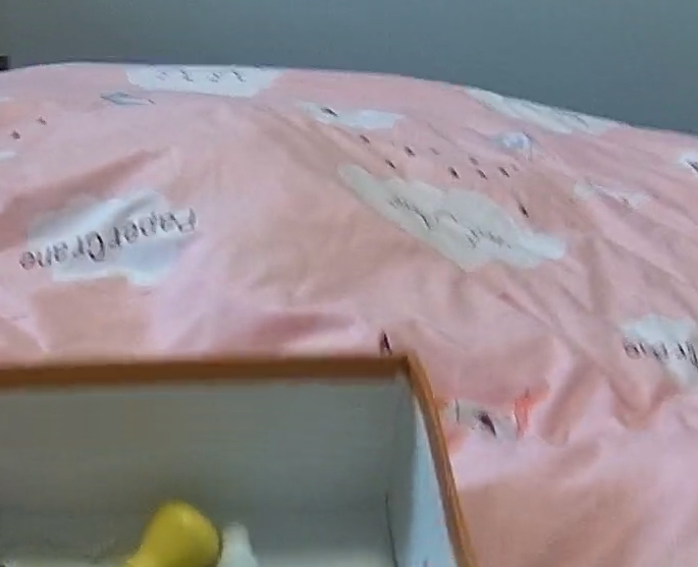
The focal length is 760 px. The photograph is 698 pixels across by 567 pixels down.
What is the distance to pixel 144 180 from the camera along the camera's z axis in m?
0.680

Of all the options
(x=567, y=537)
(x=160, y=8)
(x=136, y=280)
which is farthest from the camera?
(x=160, y=8)

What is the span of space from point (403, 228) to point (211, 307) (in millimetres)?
194

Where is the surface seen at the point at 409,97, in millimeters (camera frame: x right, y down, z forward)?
(102, -299, 1200)

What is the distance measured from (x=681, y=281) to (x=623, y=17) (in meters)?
1.464

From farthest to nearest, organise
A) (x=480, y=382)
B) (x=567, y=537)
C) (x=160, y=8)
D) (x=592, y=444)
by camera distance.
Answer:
(x=160, y=8)
(x=480, y=382)
(x=592, y=444)
(x=567, y=537)

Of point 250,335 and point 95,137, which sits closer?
point 250,335

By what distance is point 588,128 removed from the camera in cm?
119.1

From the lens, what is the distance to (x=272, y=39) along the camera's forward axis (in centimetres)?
202.5

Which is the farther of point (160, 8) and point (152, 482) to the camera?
point (160, 8)

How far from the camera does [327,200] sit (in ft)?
2.203

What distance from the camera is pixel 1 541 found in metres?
0.368

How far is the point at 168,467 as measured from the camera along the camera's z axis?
37.8 cm

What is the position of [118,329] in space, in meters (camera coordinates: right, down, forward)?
(-0.182, 0.035, 0.586)

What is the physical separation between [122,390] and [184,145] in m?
0.415

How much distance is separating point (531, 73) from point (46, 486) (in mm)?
1915

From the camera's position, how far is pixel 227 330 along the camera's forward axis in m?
0.569

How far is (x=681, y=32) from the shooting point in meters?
1.944

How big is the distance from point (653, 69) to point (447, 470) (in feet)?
6.625

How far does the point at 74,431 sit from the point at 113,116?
54.6 centimetres

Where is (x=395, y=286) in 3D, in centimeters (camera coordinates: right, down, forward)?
(3.8, 0.2, 62.6)

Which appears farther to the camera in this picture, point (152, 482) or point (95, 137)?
point (95, 137)

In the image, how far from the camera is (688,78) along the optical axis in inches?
78.63
